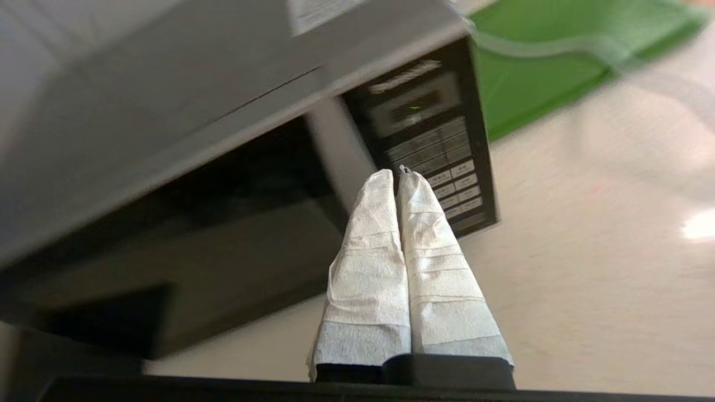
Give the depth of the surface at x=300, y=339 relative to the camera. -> 42.6 cm, roughly.
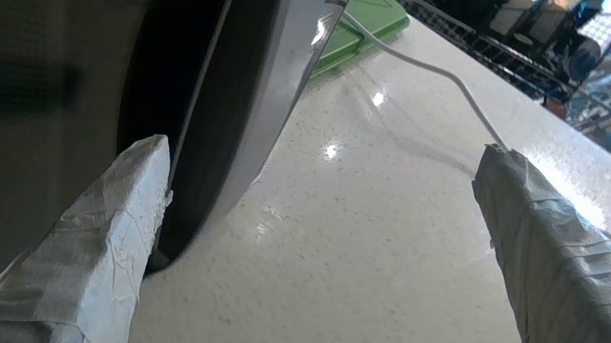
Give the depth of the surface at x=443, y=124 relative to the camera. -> 56.1 cm, roughly.
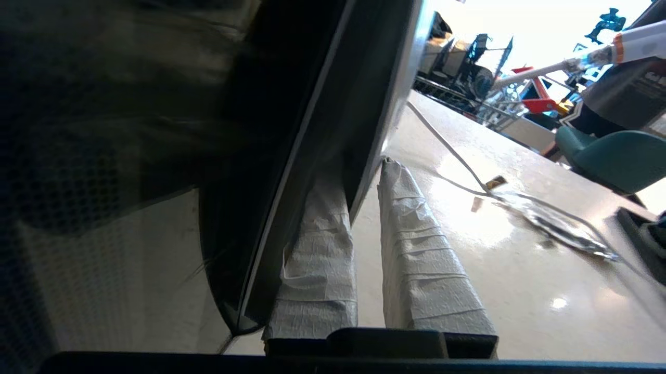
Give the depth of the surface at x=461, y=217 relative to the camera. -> 43.7 cm, roughly.
